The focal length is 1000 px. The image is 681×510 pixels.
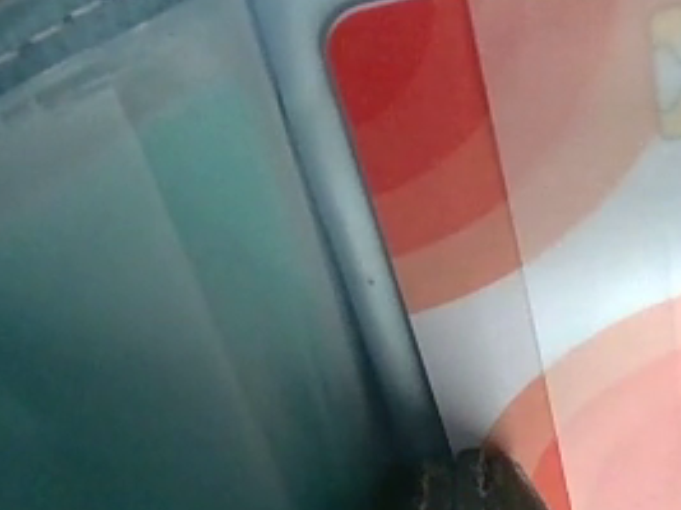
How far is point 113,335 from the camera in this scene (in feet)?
0.240

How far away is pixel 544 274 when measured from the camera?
8.0 cm

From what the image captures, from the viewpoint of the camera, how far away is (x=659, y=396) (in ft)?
0.289

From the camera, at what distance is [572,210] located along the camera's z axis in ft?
0.248

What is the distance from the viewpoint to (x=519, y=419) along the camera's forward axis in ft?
0.293

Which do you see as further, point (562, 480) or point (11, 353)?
point (562, 480)

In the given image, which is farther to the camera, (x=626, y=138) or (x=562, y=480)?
(x=562, y=480)

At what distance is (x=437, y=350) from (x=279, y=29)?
0.103 ft

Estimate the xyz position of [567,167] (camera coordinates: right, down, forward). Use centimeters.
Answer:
(1.7, -0.7, 7.3)

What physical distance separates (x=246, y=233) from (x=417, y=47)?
1.9 cm

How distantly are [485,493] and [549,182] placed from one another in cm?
2.7

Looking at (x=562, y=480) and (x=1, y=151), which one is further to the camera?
(x=562, y=480)

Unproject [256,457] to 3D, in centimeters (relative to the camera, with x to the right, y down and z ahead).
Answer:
(-0.6, 1.6, 8.3)

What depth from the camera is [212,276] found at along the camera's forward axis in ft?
0.246

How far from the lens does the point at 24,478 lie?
7.4cm

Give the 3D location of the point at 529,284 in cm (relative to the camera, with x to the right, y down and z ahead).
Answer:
(1.5, 0.2, 8.0)

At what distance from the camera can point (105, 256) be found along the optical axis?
7.1 cm

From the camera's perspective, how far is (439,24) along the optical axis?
0.066 metres

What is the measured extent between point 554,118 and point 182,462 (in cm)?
3.9

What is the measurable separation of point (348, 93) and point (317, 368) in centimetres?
2.5
